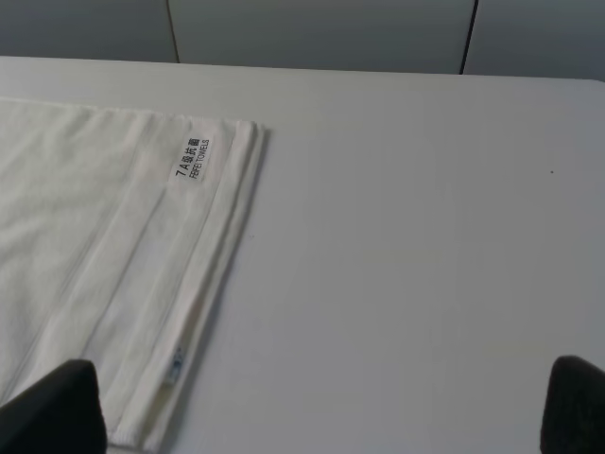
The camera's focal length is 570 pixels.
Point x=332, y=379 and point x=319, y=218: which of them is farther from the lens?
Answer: Point x=319, y=218.
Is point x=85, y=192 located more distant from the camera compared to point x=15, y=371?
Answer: Yep.
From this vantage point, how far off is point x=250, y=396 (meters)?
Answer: 0.396 m.
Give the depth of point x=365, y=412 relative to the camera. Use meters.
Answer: 0.387 m.
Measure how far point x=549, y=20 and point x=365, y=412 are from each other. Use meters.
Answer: 0.535 m.
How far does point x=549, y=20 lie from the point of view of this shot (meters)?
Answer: 0.680 m.
